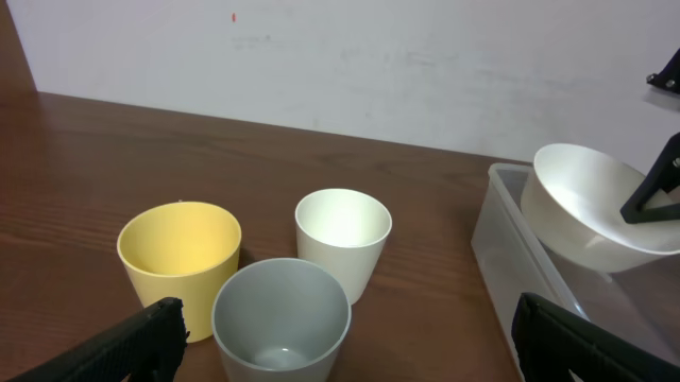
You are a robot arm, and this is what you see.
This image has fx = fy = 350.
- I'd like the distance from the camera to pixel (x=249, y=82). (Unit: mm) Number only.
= 574
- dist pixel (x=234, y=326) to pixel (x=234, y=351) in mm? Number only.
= 16
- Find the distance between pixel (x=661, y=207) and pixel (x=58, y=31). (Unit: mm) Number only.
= 809
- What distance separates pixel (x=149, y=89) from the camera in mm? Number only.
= 591
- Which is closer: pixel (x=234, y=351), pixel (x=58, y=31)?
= pixel (x=234, y=351)
